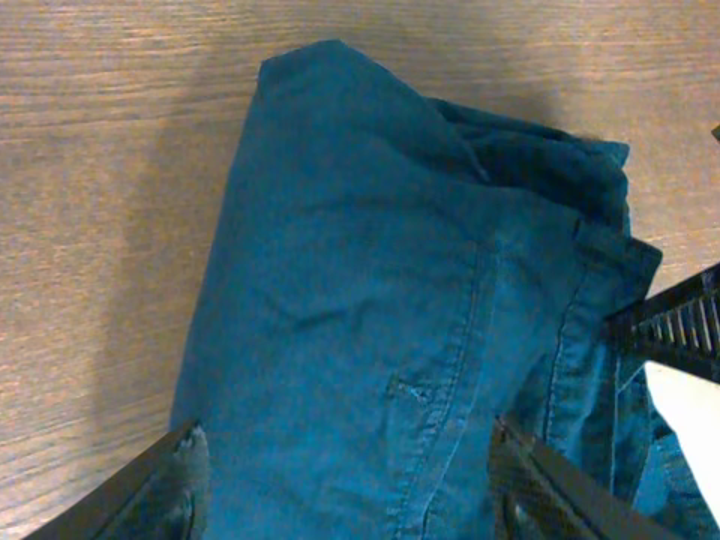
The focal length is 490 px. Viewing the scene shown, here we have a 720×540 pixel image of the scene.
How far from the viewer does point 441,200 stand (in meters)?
0.252

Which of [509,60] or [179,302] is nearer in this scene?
[179,302]

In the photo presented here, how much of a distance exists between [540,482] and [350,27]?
269mm

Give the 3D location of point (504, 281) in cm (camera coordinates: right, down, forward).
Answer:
(7.5, 0.6, 25.4)

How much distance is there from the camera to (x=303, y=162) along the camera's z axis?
0.235 m

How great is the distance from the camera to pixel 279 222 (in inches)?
9.01

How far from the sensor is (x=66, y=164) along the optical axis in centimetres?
23.0

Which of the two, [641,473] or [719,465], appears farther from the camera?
[719,465]

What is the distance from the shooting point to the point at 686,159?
328 mm

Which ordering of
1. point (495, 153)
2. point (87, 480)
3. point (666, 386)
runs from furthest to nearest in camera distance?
point (666, 386) > point (495, 153) > point (87, 480)

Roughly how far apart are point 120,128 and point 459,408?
8.65 inches

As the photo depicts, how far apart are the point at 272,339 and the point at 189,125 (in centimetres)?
11.8

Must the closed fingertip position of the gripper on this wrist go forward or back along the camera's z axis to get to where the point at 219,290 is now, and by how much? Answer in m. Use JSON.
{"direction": "forward", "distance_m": 0.129}

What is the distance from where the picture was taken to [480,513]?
0.820ft

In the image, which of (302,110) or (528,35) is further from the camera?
(528,35)

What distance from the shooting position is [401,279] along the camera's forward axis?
0.791ft

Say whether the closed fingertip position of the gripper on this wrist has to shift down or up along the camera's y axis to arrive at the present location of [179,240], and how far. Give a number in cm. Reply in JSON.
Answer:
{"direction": "up", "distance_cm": 4.8}

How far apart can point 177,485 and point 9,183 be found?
21.0 centimetres

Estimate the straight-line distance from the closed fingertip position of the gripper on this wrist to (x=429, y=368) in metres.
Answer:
0.153

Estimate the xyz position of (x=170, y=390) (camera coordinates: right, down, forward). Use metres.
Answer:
(-0.090, 0.057, 0.228)

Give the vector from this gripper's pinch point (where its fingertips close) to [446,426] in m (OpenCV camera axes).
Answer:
(0.046, 0.045, 0.150)

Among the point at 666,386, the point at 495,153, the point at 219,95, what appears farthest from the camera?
the point at 666,386

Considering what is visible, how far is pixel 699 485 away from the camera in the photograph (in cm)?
29.7

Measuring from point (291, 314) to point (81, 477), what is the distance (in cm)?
11.8

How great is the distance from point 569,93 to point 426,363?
0.654 ft

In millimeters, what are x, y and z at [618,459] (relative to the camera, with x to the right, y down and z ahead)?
(142, 104, 267)

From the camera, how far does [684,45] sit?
0.341 metres
